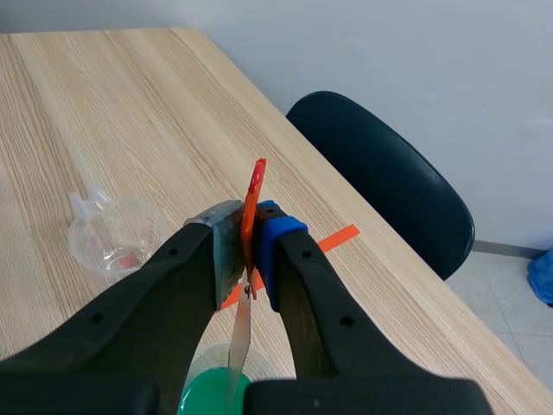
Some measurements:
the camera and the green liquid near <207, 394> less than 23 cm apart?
nope

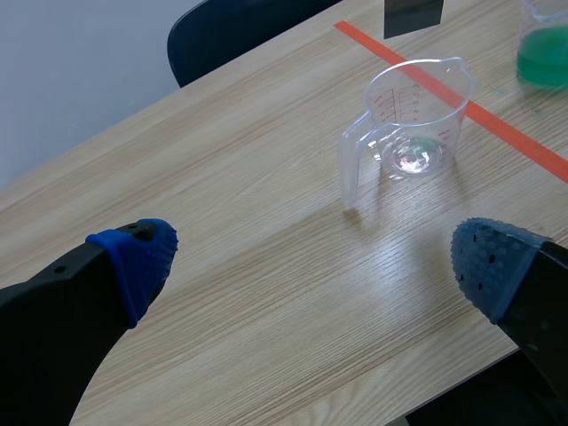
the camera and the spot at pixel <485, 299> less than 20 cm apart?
yep

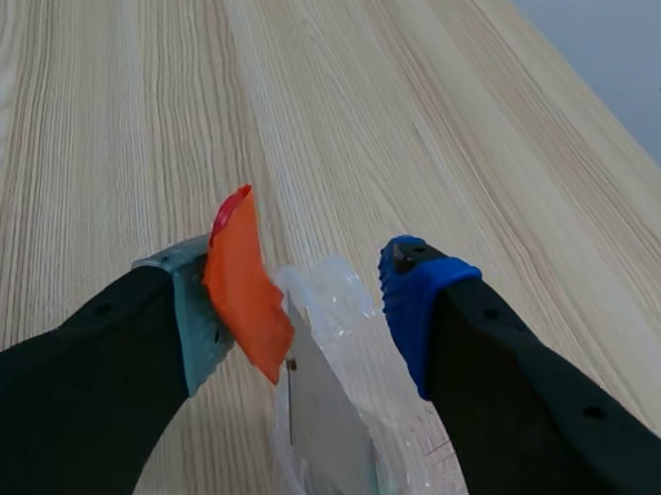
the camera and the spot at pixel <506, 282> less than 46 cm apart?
yep

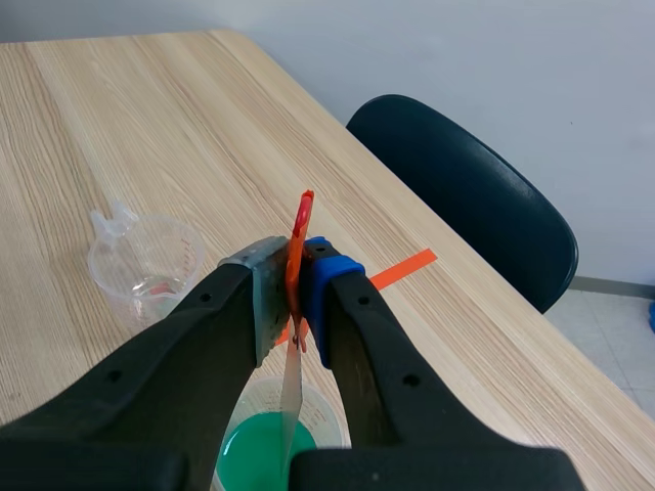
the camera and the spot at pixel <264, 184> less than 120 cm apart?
yep

